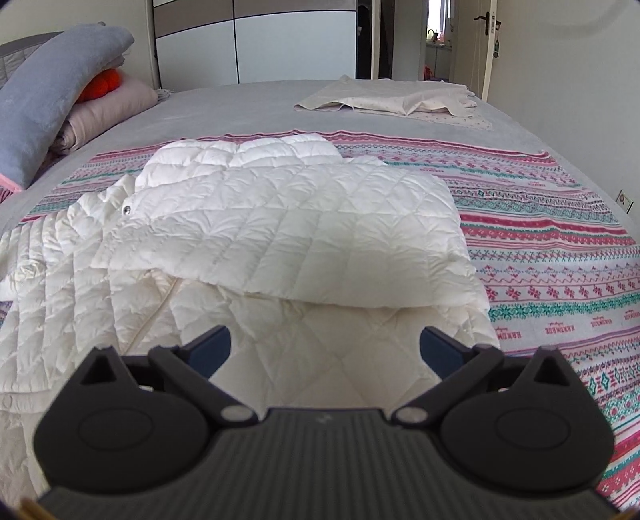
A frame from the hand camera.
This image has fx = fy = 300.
Question: For the surface at (437, 229) and the surface at (489, 221), whose distance to the camera is larger?
(a) the surface at (489, 221)
(b) the surface at (437, 229)
Answer: (a)

Question: For the surface at (345, 301) and the surface at (531, 74), whose distance to the camera is larger?
(a) the surface at (345, 301)
(b) the surface at (531, 74)
Answer: (b)

Question: For the surface at (209, 30) and the surface at (346, 256), whose distance to the camera is larger?
(a) the surface at (346, 256)
(b) the surface at (209, 30)
Answer: (b)

Question: Along the viewing direction, how far away is the surface at (271, 141)?
(a) 38.8 cm
(b) 27.2 cm
(c) 79.0 cm
(d) 55.3 cm
Answer: (a)

Question: Calculate the distance from the surface at (209, 30) to the surface at (345, 301).
(a) 61.6 cm
(b) 120.5 cm
(c) 235.9 cm
Answer: (c)

Question: I need the actual distance from the surface at (271, 141) to the surface at (346, 256), not the on-screen one.
(a) 14.4 cm
(b) 66.9 cm
(c) 40.1 cm
(d) 24.1 cm
Answer: (d)

Question: The surface at (437, 229) to the surface at (489, 221), how far?
(a) 13.0 cm
(b) 19.9 cm
(c) 8.5 cm
(d) 5.6 cm
Answer: (a)

